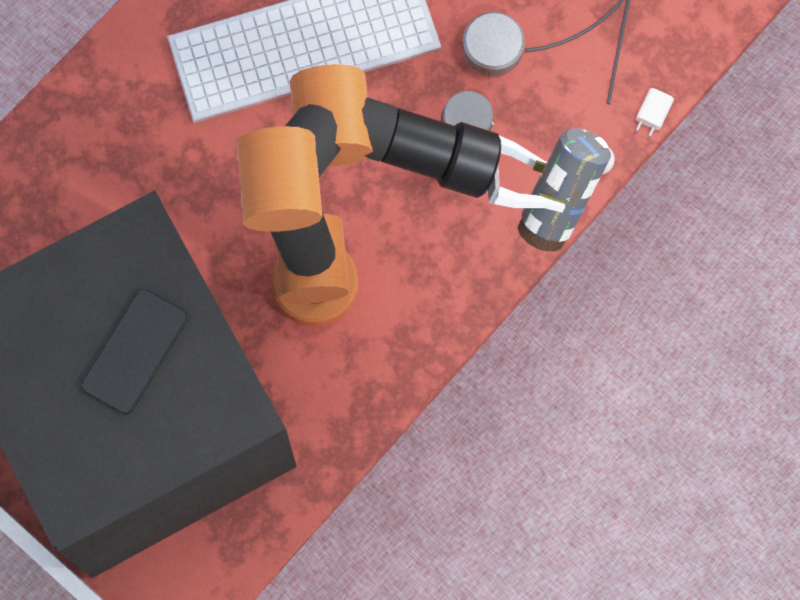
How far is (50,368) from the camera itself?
256.6cm

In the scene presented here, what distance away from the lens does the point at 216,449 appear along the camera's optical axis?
2.543 m

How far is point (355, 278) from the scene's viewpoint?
2854mm

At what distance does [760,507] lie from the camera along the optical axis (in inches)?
142.40

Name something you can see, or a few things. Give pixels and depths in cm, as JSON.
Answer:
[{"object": "keyboard", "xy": [293, 43], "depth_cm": 295.4}, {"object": "plug", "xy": [654, 110], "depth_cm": 292.5}]

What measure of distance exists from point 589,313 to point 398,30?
90.3cm

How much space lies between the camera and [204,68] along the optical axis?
9.652 ft

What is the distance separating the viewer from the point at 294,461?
109.55 inches

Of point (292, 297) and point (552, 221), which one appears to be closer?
point (552, 221)

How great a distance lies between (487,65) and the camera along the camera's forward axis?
2925 mm

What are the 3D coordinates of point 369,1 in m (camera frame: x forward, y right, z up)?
(2.965, -0.042, 0.415)

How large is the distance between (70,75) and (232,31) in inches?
9.16

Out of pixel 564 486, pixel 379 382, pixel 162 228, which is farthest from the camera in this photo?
pixel 564 486

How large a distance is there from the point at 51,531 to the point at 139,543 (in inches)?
9.35

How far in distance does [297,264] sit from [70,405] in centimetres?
32.9

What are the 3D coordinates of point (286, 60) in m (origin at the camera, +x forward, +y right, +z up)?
(2.945, -0.157, 0.331)

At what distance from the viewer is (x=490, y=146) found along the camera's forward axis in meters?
2.495

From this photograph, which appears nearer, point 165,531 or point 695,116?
point 165,531
